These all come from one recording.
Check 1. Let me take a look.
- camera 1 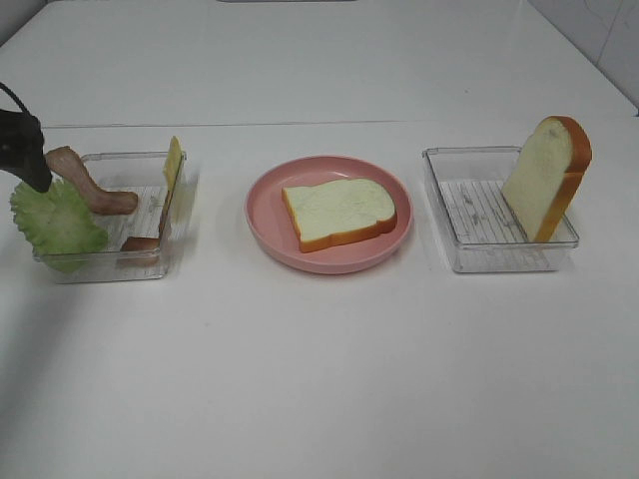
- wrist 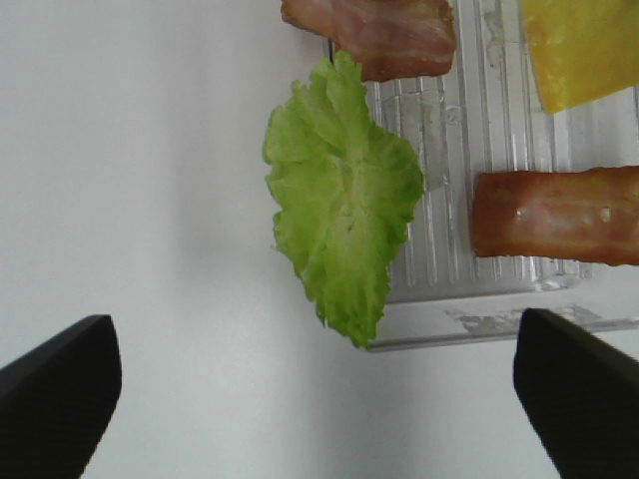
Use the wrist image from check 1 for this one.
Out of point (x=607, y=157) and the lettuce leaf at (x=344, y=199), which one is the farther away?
point (x=607, y=157)
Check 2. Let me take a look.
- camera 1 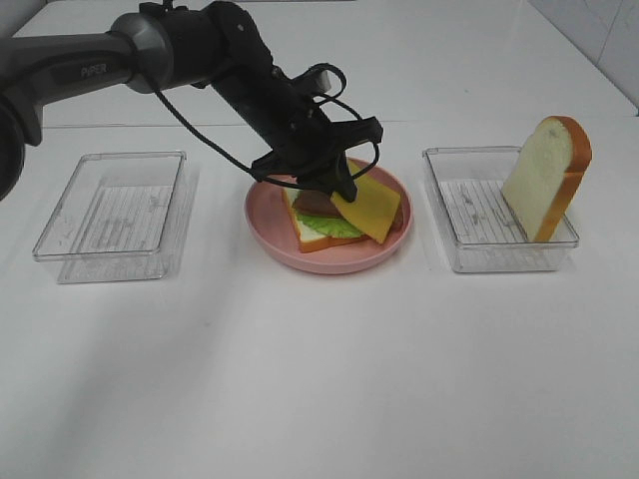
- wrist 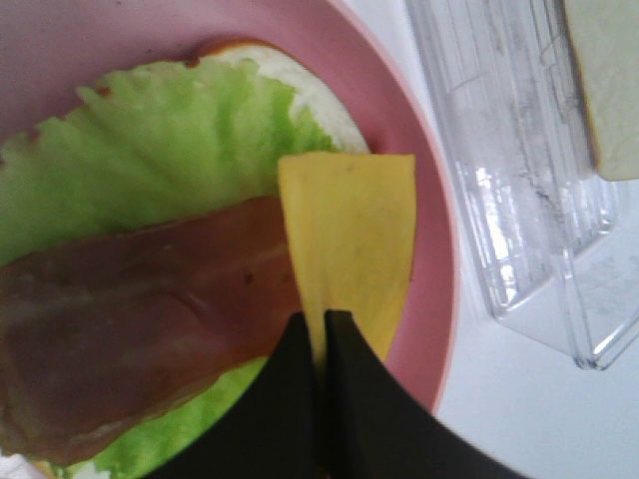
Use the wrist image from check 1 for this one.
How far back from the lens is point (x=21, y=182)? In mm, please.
roughly 238 millimeters
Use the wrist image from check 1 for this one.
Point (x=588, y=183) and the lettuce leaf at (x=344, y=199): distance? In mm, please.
roughly 126 millimeters
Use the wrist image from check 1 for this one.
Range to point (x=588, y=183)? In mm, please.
roughly 236 millimeters
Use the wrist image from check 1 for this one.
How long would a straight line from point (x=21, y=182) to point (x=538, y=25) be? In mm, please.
roughly 263 millimeters
